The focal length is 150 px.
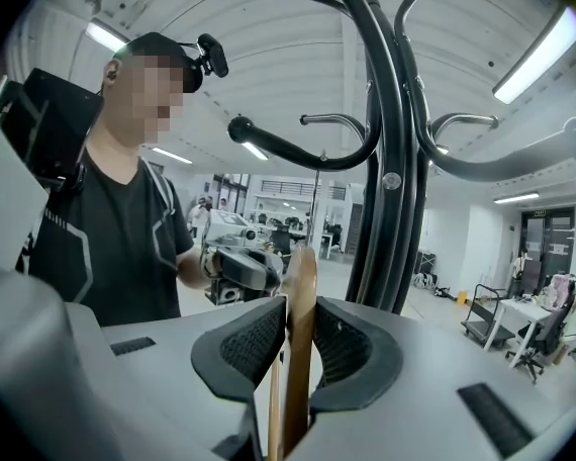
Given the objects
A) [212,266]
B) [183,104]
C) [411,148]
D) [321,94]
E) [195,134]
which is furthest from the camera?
[195,134]

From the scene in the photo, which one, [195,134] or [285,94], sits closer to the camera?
[285,94]

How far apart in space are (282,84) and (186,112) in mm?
1937

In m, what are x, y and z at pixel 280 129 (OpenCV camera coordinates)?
(-0.157, -1.917, 2.603)

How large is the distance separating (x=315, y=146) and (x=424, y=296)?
4.532m

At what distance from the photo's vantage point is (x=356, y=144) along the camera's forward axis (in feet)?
8.113

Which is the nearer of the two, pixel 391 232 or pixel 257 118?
pixel 391 232

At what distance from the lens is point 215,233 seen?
231mm

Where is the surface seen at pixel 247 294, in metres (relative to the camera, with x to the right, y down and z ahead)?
(-0.069, 0.108, 0.245)

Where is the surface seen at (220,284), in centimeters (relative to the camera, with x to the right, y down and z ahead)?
(-10.8, 8.8, 23.1)

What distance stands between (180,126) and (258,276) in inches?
159.68

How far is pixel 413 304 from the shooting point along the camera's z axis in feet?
8.539

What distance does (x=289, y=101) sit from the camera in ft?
5.843

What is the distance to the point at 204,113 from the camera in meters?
2.163

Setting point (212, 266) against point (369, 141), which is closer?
point (369, 141)

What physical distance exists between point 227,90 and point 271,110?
2.397ft

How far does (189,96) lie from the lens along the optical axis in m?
1.665

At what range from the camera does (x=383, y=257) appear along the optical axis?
0.414 ft

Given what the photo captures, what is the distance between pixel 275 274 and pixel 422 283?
5148mm

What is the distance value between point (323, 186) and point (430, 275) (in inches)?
160.88

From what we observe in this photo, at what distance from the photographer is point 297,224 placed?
452.0 centimetres

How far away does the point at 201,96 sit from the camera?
5.473ft

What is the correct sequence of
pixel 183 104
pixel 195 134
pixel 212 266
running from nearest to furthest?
pixel 212 266, pixel 183 104, pixel 195 134
